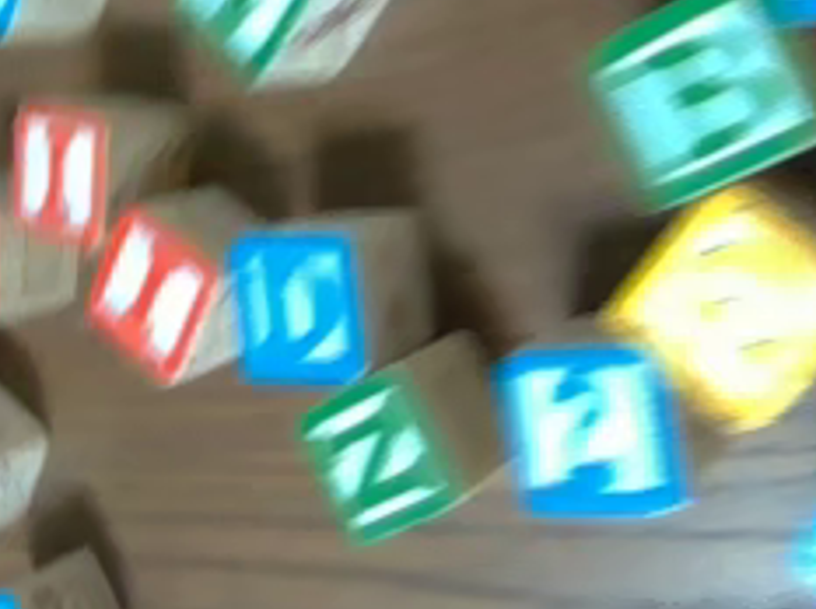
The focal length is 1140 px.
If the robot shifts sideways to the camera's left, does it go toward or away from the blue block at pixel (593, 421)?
away from
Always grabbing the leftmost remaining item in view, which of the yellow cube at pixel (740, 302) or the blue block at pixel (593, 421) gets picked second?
the yellow cube
